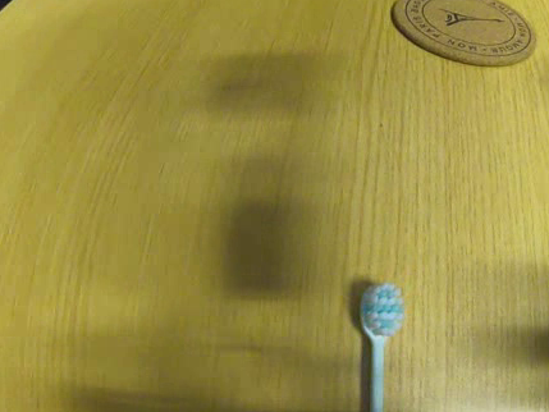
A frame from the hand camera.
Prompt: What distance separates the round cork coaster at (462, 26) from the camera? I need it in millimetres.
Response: 216 millimetres

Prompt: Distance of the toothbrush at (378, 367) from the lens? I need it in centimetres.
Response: 13.5 centimetres

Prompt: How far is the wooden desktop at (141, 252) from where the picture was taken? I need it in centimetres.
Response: 17.7 centimetres

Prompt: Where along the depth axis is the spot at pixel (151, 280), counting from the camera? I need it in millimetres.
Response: 171 millimetres

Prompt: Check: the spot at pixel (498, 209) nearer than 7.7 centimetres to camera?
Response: no

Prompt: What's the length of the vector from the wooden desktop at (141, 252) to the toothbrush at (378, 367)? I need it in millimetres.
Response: 115 millimetres

